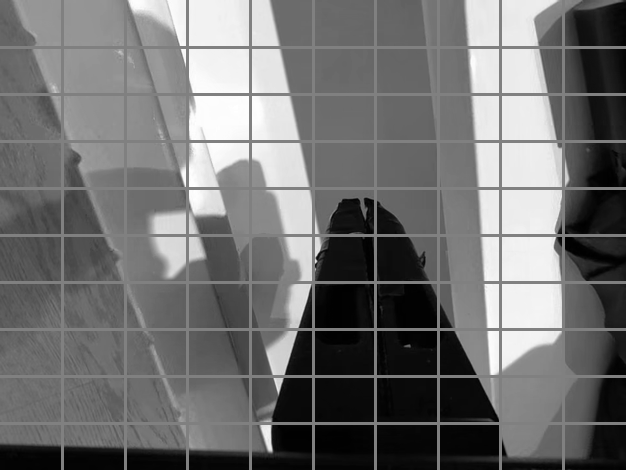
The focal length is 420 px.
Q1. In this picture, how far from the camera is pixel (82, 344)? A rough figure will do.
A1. From where the picture was taken, pixel (82, 344) is about 50 cm away.

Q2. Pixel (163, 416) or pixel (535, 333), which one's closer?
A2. Comparing pixel (535, 333) and pixel (163, 416), the smaller distance from the camera belongs to pixel (535, 333).

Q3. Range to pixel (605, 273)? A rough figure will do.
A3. From where the picture was taken, pixel (605, 273) is about 13 cm away.

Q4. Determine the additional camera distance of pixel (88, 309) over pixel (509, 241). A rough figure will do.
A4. From the viewpoint, pixel (88, 309) is farther than pixel (509, 241) by approximately 36 cm.

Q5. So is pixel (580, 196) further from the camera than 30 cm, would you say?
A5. No

